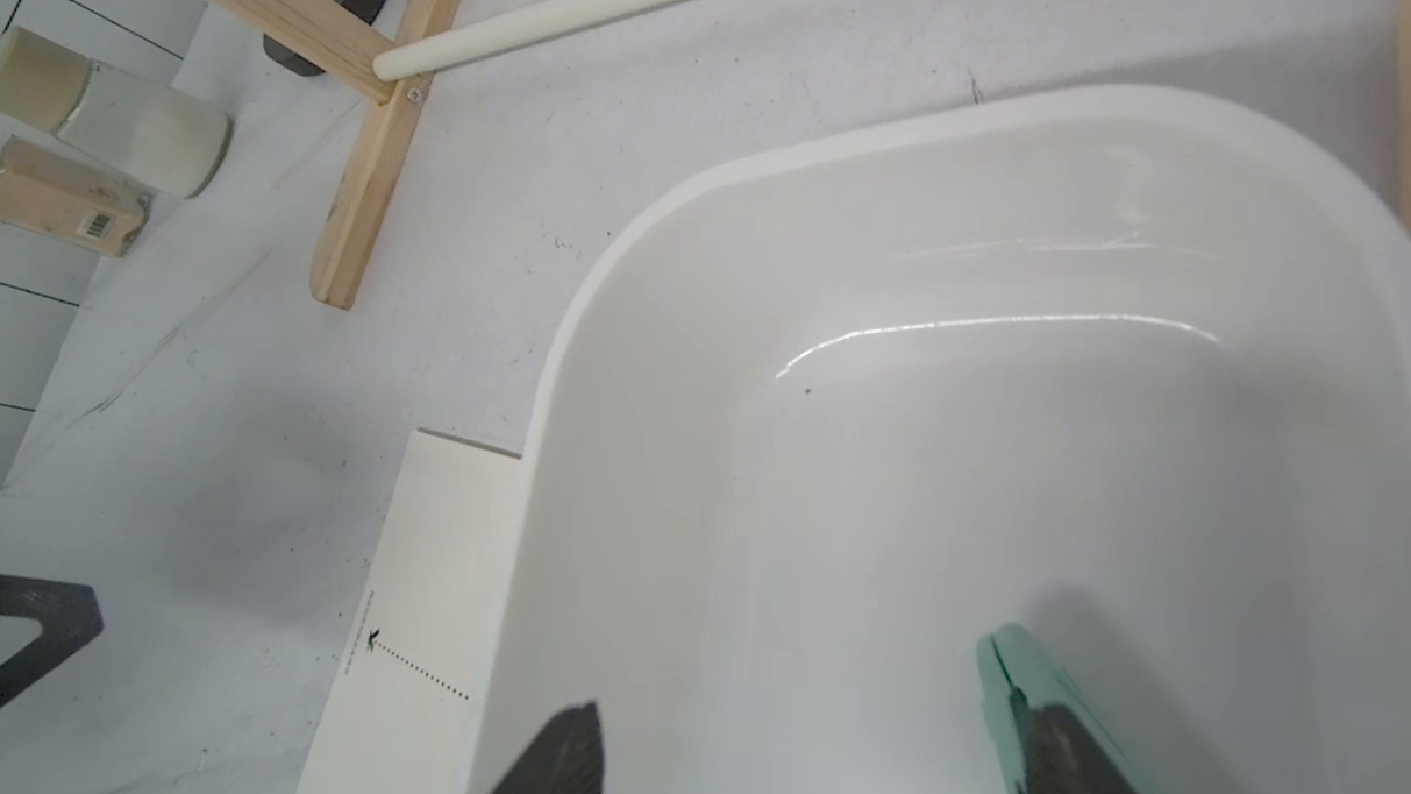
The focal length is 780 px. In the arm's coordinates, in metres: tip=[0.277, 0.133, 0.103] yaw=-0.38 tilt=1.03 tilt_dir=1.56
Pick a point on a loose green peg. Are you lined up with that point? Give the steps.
Loose green peg: at (1006, 671)
Going straight down, the gripper lands at: (999, 741)
Error right in the image ≈ 0.003 m
Error up in the image ≈ 0.011 m
Image right, in the arm's axes = (cos(yaw), sin(yaw)) = (cos(-0.38), sin(-0.38)) = (0.929, -0.371)
Image up, in the arm's axes = (-sin(yaw), cos(yaw)) = (0.371, 0.929)
Move = error right * image right + error up * image up = 0.003 * (0.929, -0.371) + 0.011 * (0.371, 0.929) = (0.007, 0.009) m
New position = tip + move = (0.277, 0.133) + (0.007, 0.009) = (0.284, 0.142) m
Distance to move = sqrt(0.007^2 + 0.009^2) = 0.011 m
Lined up (within 0.02 m)? 0.011 < 0.02, so yes
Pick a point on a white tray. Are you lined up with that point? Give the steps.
White tray: at (569, 353)
Going straight down, the gripper lands at: (999, 741)
Error right in the image ≈ -0.077 m
Error up in the image ≈ 0.072 m
Image right, in the arm's axes = (cos(yaw), sin(yaw)) = (cos(-0.38), sin(-0.38)) = (0.929, -0.371)
Image up, in the arm's axes = (-sin(yaw), cos(yaw)) = (0.371, 0.929)
Move = error right * image right + error up * image up = -0.077 * (0.929, -0.371) + 0.072 * (0.371, 0.929) = (-0.045, 0.095) m
New position = tip + move = (0.277, 0.133) + (-0.045, 0.095) = (0.232, 0.228) m
Distance to move = sqrt((-0.045)^2 + 0.095^2) = 0.105 m
Lined up (within 0.02 m)? 0.105 >= 0.02, so no
